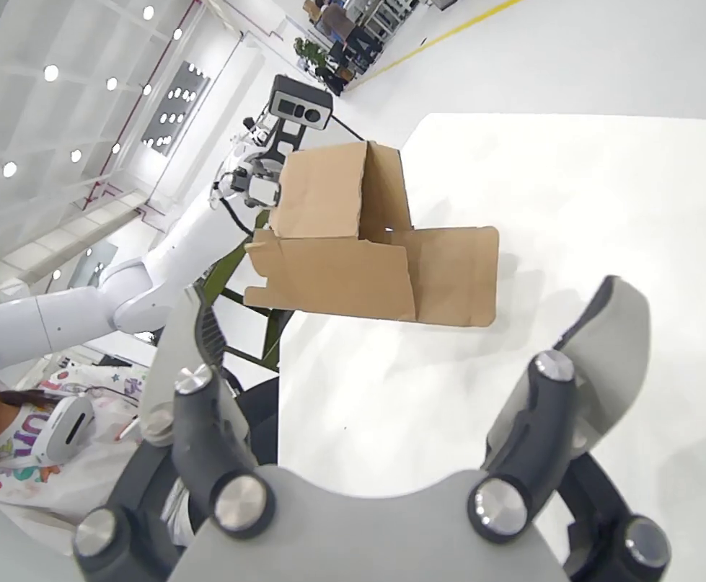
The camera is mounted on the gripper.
(1) Seen from the camera, which is farther off, the surface at (53, 42) or the surface at (50, 430)?
Solution: The surface at (53, 42), by depth.
(2) What's the camera's distance to the surface at (248, 6)?
Solution: Estimated at 16.2 ft.
(3) how much farther is the surface at (355, 373) compared to the surface at (415, 377)
Solution: 0.4 ft more distance.
(4) In the actual world, the surface at (146, 83) is how far from the surface at (104, 161)?
Solution: Around 5.3 ft.
(5) Estimate how far from the lens the surface at (104, 161) is.
Solution: The surface at (104, 161) sits about 20.6 ft away.
